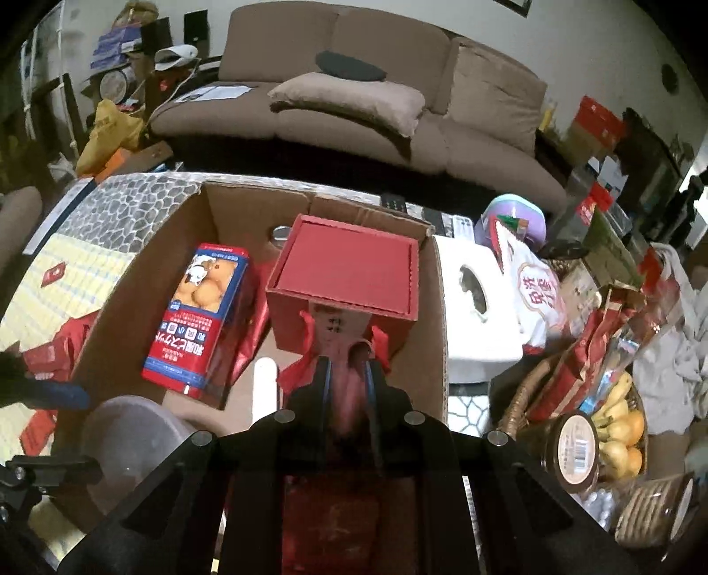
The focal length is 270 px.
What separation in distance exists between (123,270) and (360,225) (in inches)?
14.50

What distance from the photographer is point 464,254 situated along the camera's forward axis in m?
0.321

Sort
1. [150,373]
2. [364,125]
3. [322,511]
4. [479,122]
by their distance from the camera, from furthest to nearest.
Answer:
[479,122] → [364,125] → [150,373] → [322,511]

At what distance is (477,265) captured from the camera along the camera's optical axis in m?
0.314

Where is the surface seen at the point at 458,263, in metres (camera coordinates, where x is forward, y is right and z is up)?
(0.312, 0.136, 0.037)

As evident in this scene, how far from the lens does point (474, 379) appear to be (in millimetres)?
293

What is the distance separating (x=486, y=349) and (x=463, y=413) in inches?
4.05

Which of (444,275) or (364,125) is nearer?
(444,275)

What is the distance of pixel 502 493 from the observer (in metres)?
0.046

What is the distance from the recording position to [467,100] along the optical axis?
39.44 inches

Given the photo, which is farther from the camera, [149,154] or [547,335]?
[149,154]

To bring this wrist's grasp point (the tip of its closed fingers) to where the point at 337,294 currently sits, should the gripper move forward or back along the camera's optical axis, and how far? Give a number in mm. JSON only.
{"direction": "forward", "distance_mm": 87}

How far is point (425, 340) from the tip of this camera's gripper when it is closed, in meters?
0.099

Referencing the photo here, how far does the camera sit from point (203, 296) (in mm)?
236

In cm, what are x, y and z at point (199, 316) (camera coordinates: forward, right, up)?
(22.4, -13.5, -2.1)

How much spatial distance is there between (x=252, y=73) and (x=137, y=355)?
1.509 meters

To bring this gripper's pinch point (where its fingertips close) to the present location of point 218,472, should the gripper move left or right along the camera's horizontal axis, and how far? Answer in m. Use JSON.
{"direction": "left", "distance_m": 0.038}

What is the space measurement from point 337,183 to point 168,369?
925 millimetres

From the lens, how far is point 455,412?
0.294m

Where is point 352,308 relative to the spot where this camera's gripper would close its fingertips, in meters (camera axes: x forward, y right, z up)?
(0.081, 0.003, 0.025)

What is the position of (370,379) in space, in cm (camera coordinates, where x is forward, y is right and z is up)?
(10.4, 0.9, -3.4)

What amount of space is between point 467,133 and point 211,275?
4.011 ft

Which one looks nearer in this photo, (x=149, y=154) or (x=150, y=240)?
(x=150, y=240)

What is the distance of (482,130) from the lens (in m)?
1.049

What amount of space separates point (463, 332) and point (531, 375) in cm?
12.2

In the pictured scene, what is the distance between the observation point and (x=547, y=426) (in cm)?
21.1

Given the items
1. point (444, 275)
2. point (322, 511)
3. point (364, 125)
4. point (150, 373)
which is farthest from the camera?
point (364, 125)
